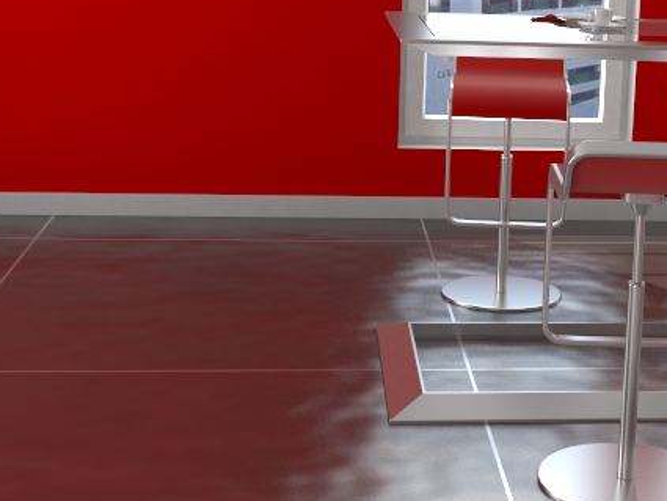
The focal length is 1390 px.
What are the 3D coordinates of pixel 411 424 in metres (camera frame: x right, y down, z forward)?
(0.21, 0.45, 3.66)

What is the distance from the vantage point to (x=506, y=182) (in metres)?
4.70

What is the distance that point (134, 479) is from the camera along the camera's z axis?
11.0 ft

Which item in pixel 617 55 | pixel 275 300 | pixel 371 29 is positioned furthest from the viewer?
pixel 371 29

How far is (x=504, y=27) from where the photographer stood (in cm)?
378

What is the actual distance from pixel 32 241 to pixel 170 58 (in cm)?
92

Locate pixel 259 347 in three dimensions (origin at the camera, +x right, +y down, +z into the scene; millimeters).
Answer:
(-215, 287, 4251)

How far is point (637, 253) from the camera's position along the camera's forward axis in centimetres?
315

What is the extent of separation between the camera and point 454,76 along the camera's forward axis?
187 inches

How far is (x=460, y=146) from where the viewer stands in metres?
5.89

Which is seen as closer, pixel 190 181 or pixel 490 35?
pixel 490 35

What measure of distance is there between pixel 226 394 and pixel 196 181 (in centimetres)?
212

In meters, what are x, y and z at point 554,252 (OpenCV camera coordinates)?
(0.86, 0.01, 5.38)

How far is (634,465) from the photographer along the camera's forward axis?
3365 mm

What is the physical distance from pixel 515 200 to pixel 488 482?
2714 mm

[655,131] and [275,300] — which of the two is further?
[655,131]

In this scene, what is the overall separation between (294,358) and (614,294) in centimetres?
129

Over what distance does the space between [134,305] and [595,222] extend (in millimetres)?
2155

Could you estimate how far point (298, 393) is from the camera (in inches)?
153

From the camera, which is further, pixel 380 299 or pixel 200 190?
pixel 200 190

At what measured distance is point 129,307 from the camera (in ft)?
15.2

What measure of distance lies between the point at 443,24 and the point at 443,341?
1033mm

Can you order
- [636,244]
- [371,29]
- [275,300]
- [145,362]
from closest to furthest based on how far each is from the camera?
[636,244] → [145,362] → [275,300] → [371,29]
